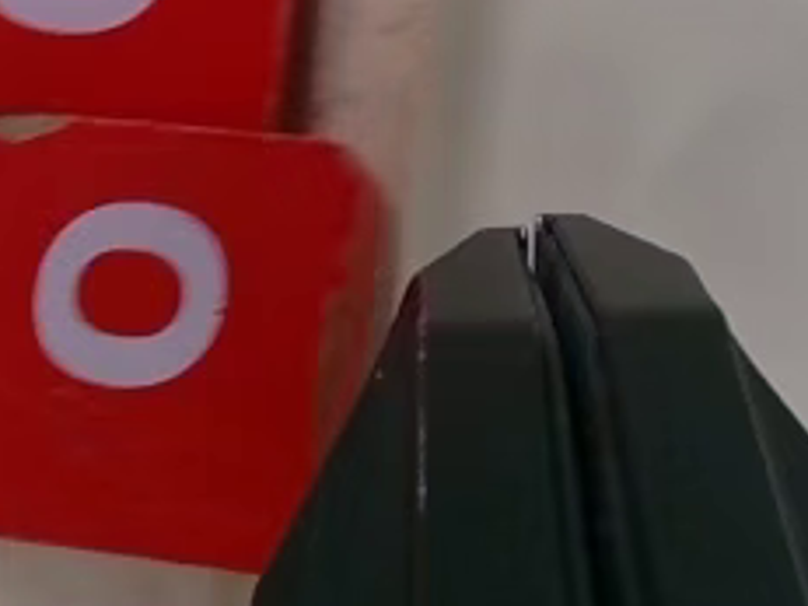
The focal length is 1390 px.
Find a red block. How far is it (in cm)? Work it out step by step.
Pixel: (155, 313)
Edges: (117, 552), (176, 126)
Apparent span = sqrt((176 - 117)^2 + (552 - 126)^2) = 430 px
Physical span: about 3.0 cm
Depth = focal length * physical span / apparent span = 1390 * 3.0 / 430 = 9.7 cm
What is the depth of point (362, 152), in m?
0.110
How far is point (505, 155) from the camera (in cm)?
12.9
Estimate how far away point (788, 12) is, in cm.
13.2
